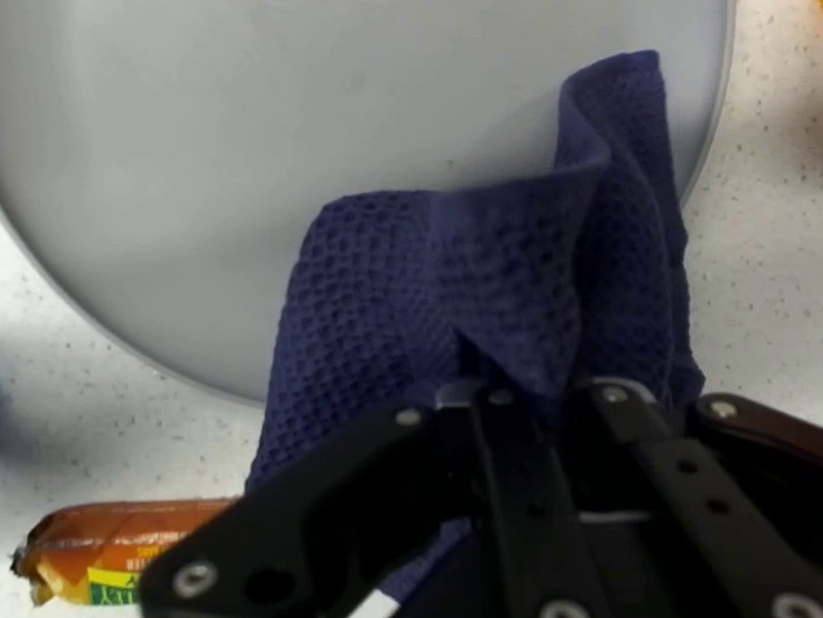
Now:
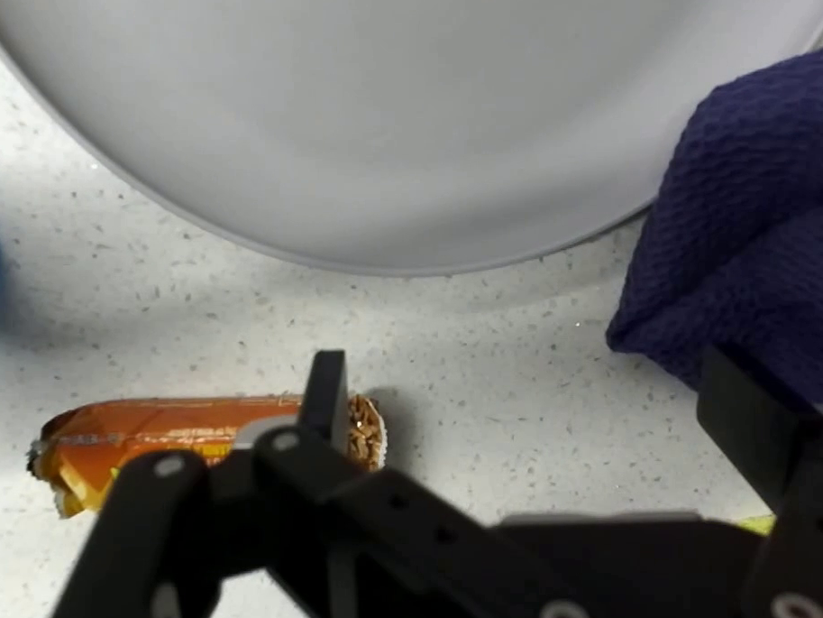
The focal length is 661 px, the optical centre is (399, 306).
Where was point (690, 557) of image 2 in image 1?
on the gripper
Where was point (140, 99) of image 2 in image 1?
[136, 283]
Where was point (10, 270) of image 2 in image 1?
[4, 403]
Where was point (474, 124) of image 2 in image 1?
hidden
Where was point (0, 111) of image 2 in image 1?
[10, 282]
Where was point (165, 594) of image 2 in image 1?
on the gripper
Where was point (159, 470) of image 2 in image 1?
on the gripper
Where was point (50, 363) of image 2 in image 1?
[32, 475]
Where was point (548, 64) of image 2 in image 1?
hidden
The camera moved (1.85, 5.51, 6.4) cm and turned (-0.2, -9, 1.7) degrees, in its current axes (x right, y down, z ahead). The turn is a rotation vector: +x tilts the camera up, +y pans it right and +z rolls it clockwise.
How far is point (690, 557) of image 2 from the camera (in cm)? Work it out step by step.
Match in image 1: it moves with the camera, so can't triangulate
Estimated depth: about 9.1 cm
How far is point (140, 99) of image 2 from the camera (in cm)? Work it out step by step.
Match in image 1: (136, 283)
Lens distortion: small
Corrected for the turn = (136, 283) rotated by (0.2, 9, -1.7) degrees = (249, 288)
Disparity in y = 288 - 99 = 189 px
Pixels from centre = 288 - 306 = -18 px
Depth = (focal length * move down - pixels from centre * move ahead) / disparity = (661 * 5.51 - (-18) * 6.4) / 189 = (3642.11 - (-115.2)) / 189 = 3757.31 / 189 = 19.9 cm
